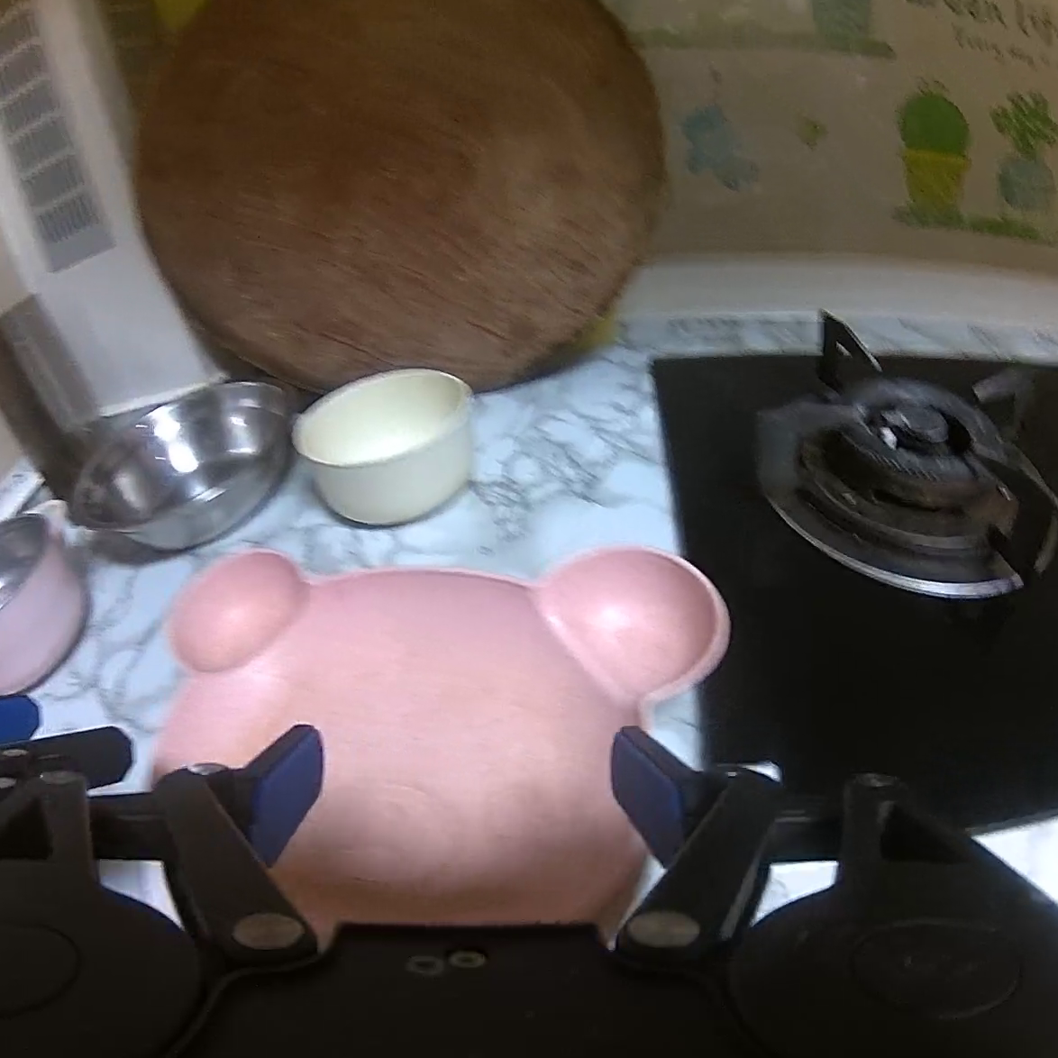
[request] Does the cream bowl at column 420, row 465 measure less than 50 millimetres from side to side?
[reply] Nope.
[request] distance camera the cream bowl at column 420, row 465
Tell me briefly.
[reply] The camera is 380 millimetres from the cream bowl at column 420, row 465.
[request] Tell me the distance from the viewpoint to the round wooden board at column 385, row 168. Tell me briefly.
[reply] Its depth is about 388 millimetres.
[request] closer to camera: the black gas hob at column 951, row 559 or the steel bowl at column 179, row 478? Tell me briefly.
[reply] The black gas hob is in front.
